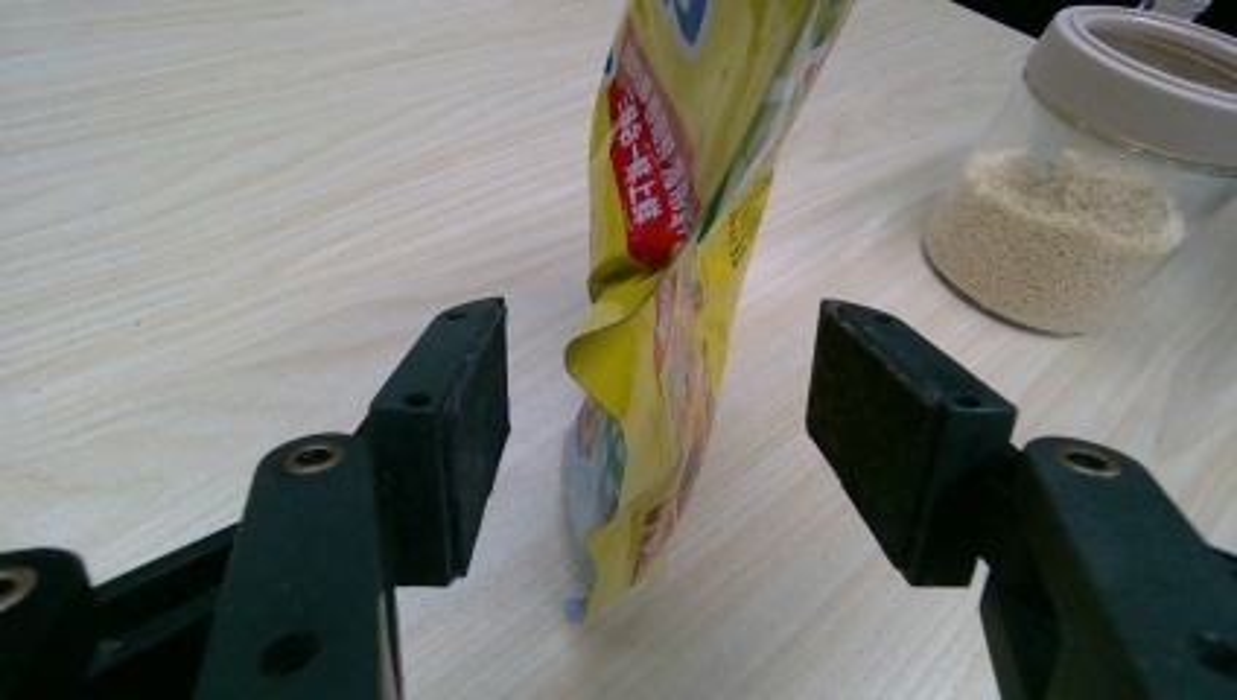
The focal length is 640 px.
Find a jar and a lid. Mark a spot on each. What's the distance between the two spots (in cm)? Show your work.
Jar: pixel (1098, 179), depth ≈ 20.6 cm
Lid: pixel (1130, 68), depth ≈ 18.7 cm
Gap in the image plane ≈ 2.8 cm
Depth gap = 20.6 - 18.7 = 1.9 cm
Total distance = √(gap in the image plane² + depth gap²) = √(2.8² + 1.9²) = 3.4 cm
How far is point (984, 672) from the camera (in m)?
0.16
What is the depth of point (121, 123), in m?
0.26
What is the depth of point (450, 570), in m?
0.08
